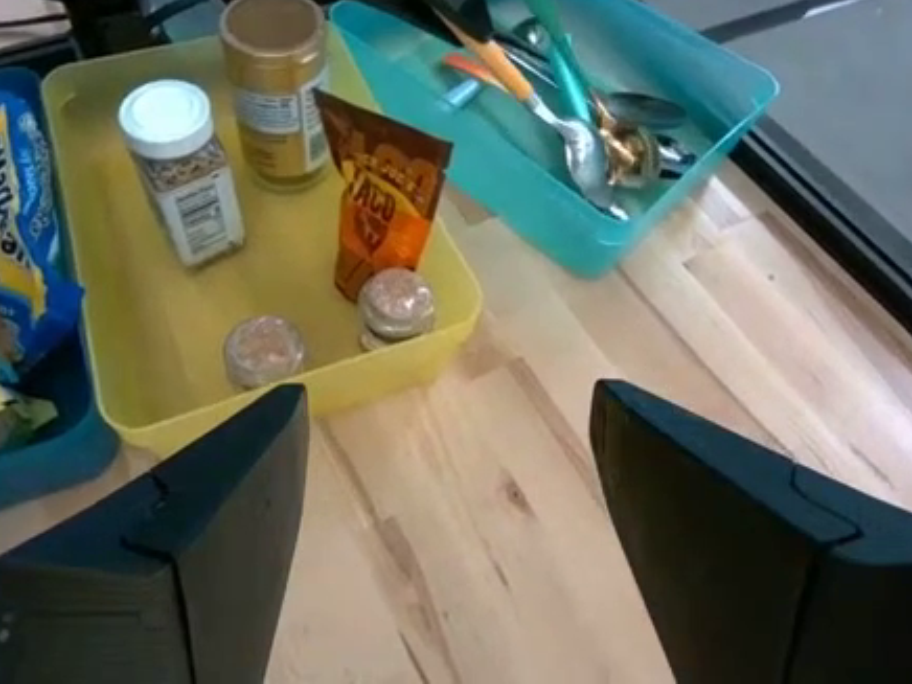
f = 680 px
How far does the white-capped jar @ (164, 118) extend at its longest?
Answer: Around 10.6 centimeters, longest side.
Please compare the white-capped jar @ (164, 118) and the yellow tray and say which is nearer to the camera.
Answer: I'd say the white-capped jar.
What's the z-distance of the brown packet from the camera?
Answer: Somewhere near 33.3 centimeters.
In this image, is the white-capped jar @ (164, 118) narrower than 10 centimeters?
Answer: yes
